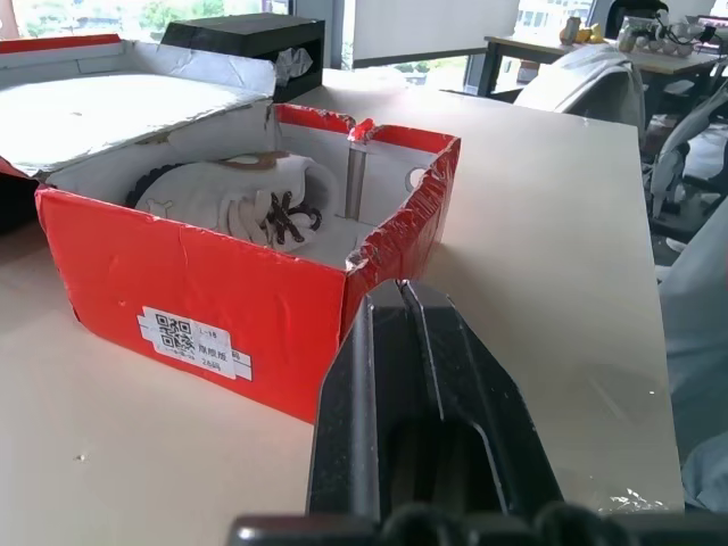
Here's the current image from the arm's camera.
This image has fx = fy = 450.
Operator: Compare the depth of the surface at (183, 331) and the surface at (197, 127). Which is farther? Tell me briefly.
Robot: I'd go with the surface at (197, 127).
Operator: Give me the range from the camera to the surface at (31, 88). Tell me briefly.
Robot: 11.7 inches or so.
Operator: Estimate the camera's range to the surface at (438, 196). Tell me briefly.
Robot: 10.6 inches or so.
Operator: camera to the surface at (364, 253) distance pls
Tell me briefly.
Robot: Looks like 6.7 inches.
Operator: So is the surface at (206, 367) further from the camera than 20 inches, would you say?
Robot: No.
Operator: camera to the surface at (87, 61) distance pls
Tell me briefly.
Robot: Maybe 14.1 inches.
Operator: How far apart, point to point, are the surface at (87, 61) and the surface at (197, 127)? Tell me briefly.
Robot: Roughly 6.5 inches in a straight line.
